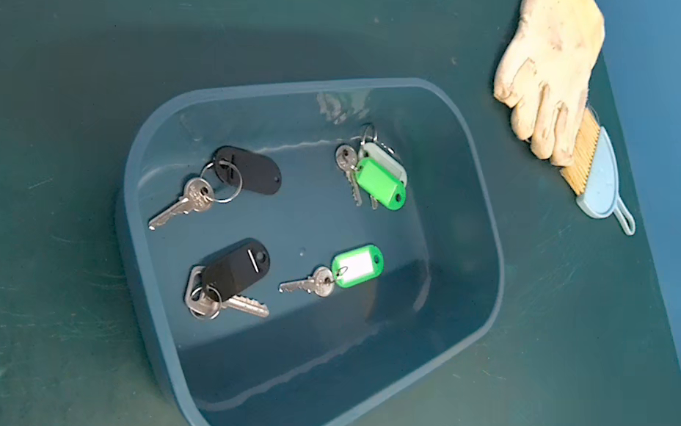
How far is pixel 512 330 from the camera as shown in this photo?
0.447m

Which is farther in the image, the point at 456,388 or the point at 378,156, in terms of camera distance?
the point at 456,388

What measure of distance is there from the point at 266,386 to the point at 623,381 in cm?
45.6

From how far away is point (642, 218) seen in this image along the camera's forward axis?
679mm

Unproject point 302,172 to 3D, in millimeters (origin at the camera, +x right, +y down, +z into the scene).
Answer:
(-26, -25, 329)

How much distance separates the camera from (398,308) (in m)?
0.363

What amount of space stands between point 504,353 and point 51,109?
38.2 cm

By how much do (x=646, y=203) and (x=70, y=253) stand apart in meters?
0.708

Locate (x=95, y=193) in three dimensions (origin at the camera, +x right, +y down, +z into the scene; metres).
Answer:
(-0.126, -0.009, 0.250)

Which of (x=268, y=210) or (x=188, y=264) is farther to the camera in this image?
(x=268, y=210)

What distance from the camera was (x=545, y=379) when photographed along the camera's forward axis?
0.466m

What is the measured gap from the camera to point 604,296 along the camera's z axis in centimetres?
55.7

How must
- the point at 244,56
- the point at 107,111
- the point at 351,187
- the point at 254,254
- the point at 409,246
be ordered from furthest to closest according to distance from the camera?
the point at 409,246 > the point at 351,187 > the point at 244,56 > the point at 254,254 > the point at 107,111

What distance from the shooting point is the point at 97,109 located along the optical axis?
257mm

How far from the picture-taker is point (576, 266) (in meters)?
0.530

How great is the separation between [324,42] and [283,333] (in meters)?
0.195

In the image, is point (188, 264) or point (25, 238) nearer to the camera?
point (25, 238)

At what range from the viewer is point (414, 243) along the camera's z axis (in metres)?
0.383

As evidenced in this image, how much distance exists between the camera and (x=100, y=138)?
10.07 inches

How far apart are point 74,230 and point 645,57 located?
2.347ft

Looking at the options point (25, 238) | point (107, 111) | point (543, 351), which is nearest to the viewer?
point (25, 238)

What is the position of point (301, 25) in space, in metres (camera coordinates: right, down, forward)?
(-0.028, -0.125, 0.349)

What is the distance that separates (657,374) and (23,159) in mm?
691
